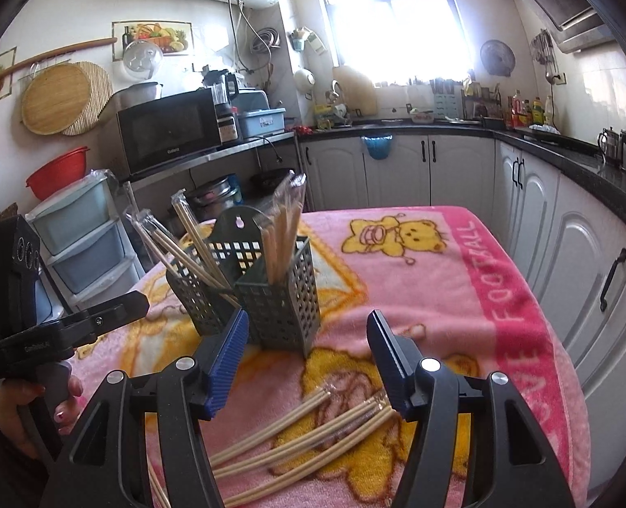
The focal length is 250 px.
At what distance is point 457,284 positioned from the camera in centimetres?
33.5

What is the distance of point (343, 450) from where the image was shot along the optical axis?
0.170 m

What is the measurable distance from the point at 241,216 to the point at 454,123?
1.566 metres

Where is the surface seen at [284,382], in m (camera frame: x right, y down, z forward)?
(-0.030, 0.143, 0.251)

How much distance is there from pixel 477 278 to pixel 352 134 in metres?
1.323

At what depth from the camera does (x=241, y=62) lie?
142.3cm

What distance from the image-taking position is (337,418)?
0.659ft

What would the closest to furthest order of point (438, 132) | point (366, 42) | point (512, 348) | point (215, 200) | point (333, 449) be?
1. point (333, 449)
2. point (512, 348)
3. point (215, 200)
4. point (438, 132)
5. point (366, 42)

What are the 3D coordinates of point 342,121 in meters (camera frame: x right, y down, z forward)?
(0.226, -0.989, 1.685)

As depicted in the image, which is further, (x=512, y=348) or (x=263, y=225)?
(x=512, y=348)

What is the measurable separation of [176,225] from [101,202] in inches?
19.17

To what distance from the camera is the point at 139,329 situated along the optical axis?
0.357 m

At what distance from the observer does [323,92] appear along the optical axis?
5.900 ft

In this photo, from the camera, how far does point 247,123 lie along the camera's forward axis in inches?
48.43

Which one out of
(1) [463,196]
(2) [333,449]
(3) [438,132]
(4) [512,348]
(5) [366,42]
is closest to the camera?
(2) [333,449]

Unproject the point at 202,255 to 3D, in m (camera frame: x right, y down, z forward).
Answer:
(-0.128, 0.001, 0.272)

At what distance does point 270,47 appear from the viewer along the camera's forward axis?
1401mm

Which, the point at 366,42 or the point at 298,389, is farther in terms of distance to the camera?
the point at 366,42

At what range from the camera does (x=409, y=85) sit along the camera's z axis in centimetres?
153.0

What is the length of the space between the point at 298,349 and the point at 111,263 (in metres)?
0.830

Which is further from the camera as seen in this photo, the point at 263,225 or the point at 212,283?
the point at 212,283

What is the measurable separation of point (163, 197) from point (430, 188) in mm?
1527

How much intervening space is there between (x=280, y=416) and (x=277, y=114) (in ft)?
5.336
